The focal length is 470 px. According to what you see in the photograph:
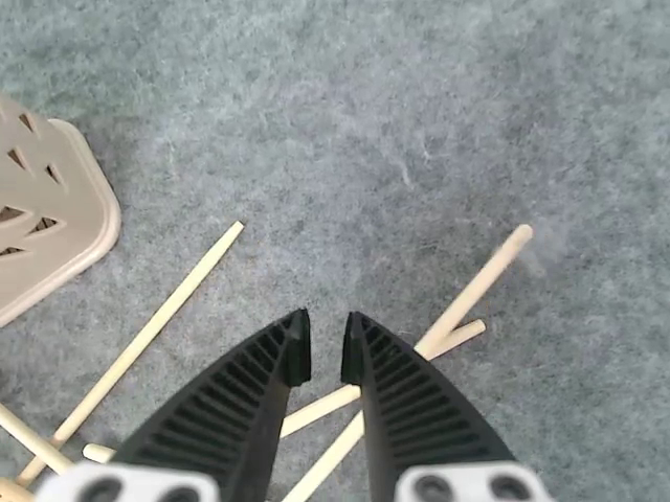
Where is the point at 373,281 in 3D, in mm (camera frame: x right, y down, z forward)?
(10, 11, 176)

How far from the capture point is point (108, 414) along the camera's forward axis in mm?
189

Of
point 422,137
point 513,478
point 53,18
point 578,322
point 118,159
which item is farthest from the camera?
point 53,18

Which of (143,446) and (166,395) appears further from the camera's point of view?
(166,395)

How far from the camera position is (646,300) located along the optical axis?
15.8 cm

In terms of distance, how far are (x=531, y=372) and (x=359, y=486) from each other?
0.071 meters

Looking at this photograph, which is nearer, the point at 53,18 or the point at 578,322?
the point at 578,322

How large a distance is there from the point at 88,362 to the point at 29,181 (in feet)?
0.254

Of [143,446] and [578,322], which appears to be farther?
[578,322]

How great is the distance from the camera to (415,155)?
0.592 feet

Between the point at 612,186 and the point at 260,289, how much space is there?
0.134m

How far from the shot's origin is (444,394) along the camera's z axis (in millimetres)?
98

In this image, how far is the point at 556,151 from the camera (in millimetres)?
171

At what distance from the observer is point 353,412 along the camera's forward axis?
0.170 m

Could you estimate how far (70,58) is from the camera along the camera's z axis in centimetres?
22.3

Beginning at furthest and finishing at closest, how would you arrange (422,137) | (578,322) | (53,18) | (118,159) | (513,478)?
(53,18) → (118,159) → (422,137) → (578,322) → (513,478)

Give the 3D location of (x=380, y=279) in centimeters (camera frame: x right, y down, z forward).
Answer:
(1.3, 1.0, 17.6)

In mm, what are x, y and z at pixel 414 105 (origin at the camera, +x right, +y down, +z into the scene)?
(27, -57, 184)

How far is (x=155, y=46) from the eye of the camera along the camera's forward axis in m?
0.214

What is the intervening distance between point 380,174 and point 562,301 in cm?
8.0

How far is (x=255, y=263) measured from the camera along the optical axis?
0.188 m

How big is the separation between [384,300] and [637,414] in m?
0.089

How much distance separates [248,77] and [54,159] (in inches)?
3.26
